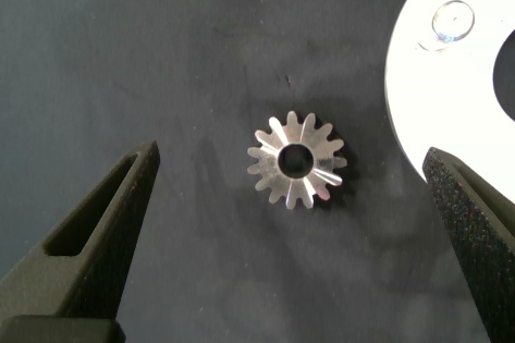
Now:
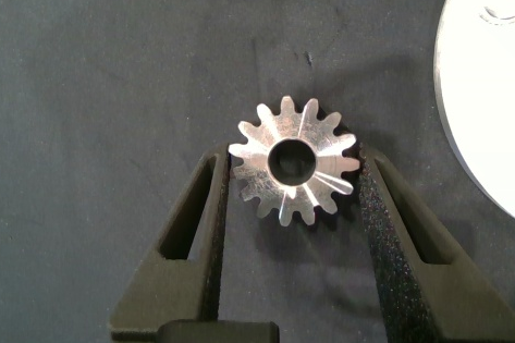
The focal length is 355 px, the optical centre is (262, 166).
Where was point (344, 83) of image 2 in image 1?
[316, 99]
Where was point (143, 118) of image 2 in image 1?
[158, 128]
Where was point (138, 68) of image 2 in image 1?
[154, 88]
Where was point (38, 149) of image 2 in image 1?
[72, 154]
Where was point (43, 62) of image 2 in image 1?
[75, 84]
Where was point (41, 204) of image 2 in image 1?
[75, 198]
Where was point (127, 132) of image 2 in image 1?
[146, 139]
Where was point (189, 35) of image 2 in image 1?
[194, 62]
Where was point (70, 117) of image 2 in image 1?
[98, 127]
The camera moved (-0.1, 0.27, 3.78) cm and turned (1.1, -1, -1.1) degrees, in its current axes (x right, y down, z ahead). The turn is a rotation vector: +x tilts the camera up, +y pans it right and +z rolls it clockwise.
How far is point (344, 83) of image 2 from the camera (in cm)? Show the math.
Match in image 1: (316, 99)
Lens distortion: small
With the camera's turn undone = (316, 99) rotated by (-1.1, 1, 1.1) degrees = (323, 107)
Shift in y = 107 − 83 = 24 px
Pixels from centre = 107 − 166 = -59 px
Depth = (focal length × move down − pixels from centre × move ahead) ÷ shift = (355 × 0.27 − (-59) × 3.78) ÷ 24 = (95.85 − (-223.02)) ÷ 24 = 318.87 ÷ 24 = 13.3 cm
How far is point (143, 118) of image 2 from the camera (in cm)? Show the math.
Match in image 1: (158, 128)
Lens distortion: small
With the camera's turn undone = (158, 128) rotated by (-1.1, 1, 1.1) degrees = (166, 133)
Shift in x = 166 − 143 = 23 px
Pixels from centre = 166 − 262 = -96 px
Depth = (focal length × move right − pixels from centre × move ahead) ÷ shift = (355 × (-0.1) − (-96) × 3.78) ÷ 23 = (-35.5 − (-362.88)) ÷ 23 = 327.38 ÷ 23 = 14.2 cm
